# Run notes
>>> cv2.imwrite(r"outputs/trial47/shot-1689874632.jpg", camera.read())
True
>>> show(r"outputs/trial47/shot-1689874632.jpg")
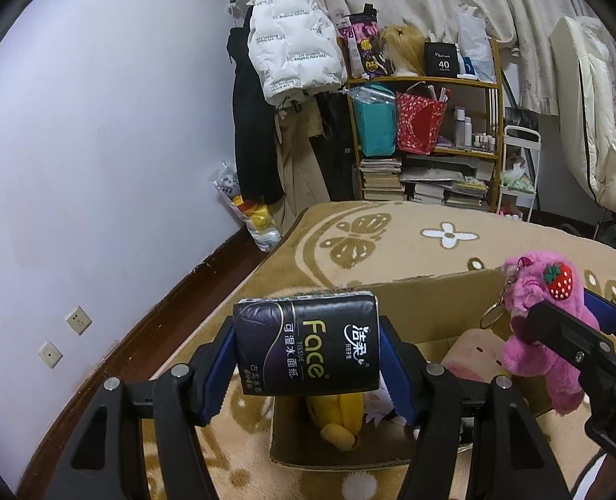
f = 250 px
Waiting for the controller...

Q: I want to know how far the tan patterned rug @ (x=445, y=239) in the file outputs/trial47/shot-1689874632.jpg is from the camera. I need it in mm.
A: The camera is 413 mm from the tan patterned rug @ (x=445, y=239) in the file outputs/trial47/shot-1689874632.jpg.
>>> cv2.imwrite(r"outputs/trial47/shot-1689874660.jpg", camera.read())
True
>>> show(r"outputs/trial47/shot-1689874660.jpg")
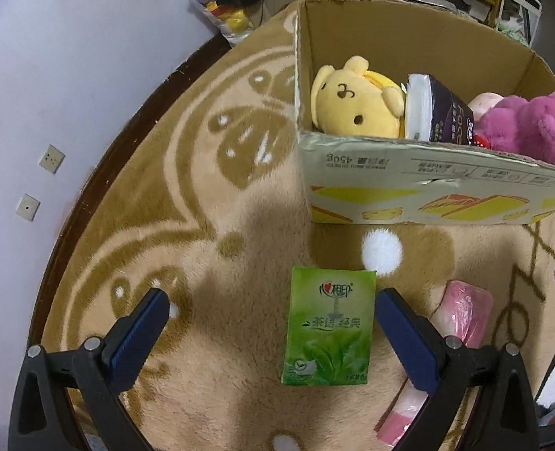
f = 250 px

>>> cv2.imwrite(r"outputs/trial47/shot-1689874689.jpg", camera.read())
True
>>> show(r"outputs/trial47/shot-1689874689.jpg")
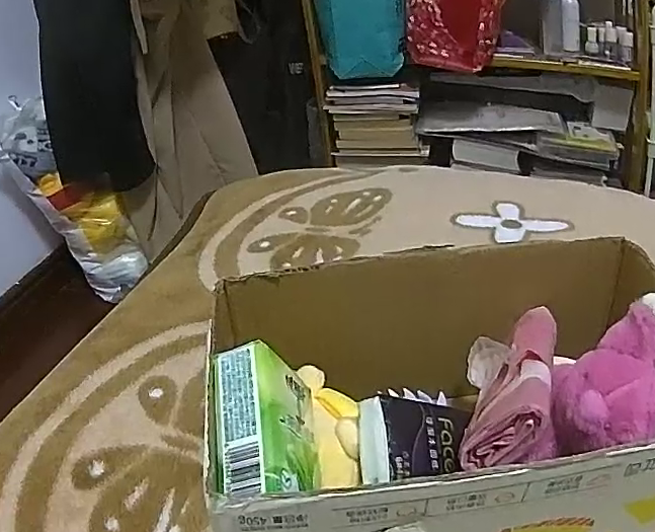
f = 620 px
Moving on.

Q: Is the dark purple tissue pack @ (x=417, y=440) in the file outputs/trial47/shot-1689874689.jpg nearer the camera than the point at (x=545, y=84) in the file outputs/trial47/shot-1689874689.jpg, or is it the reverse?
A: The dark purple tissue pack @ (x=417, y=440) in the file outputs/trial47/shot-1689874689.jpg.
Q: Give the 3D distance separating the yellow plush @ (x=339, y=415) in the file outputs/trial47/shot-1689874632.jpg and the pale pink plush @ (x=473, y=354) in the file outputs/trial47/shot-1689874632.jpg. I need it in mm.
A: My estimate is 138 mm.
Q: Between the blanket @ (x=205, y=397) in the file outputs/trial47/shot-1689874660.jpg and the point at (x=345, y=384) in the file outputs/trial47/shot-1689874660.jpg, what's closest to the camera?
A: The point at (x=345, y=384) in the file outputs/trial47/shot-1689874660.jpg.
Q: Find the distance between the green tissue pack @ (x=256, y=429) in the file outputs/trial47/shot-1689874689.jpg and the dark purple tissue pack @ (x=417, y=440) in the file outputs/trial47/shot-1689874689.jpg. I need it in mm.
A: ~73 mm
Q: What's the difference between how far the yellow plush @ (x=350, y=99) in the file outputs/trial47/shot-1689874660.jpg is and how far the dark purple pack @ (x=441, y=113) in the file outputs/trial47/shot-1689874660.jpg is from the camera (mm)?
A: 34 mm behind.
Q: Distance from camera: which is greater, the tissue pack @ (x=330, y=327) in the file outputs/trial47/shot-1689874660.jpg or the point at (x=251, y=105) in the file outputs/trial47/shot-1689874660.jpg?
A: The point at (x=251, y=105) in the file outputs/trial47/shot-1689874660.jpg is farther.
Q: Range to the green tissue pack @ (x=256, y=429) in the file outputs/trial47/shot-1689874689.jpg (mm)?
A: Close to 236 mm.
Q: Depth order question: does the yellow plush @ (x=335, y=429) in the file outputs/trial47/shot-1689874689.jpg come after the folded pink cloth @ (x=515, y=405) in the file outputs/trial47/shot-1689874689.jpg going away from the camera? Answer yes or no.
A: yes
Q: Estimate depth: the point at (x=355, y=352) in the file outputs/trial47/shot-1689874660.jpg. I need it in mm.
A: About 127 mm.
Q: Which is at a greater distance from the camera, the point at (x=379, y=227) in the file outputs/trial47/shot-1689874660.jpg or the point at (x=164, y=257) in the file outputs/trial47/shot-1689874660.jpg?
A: The point at (x=164, y=257) in the file outputs/trial47/shot-1689874660.jpg is further.
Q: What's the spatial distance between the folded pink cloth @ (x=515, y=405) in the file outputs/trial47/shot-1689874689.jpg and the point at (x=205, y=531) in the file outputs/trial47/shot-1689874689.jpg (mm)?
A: About 186 mm.
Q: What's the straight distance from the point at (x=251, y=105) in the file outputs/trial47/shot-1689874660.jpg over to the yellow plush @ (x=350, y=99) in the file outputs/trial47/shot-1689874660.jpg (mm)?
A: 145 mm or so.
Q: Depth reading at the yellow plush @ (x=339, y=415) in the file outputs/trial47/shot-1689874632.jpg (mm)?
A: 152 mm, roughly.
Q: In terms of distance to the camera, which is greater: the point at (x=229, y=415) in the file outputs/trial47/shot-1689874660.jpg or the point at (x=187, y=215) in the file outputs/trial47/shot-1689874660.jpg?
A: The point at (x=187, y=215) in the file outputs/trial47/shot-1689874660.jpg is further away.
